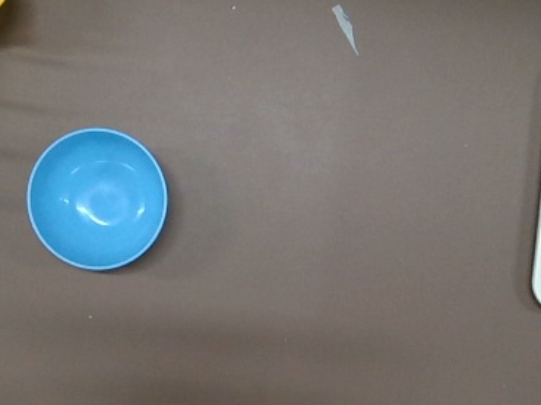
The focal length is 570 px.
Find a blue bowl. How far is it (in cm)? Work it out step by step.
Pixel: (98, 195)
Opposite edges: (97, 129), (97, 269)
Apparent size = 269 - 129 = 140 px
Physical size ≈ 13.7 cm
Distance = focal length × physical size / apparent size = 570 × 13.7 / 140 = 55.8 cm
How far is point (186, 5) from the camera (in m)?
0.58
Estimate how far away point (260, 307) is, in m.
0.59
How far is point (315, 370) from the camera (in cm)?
59.5
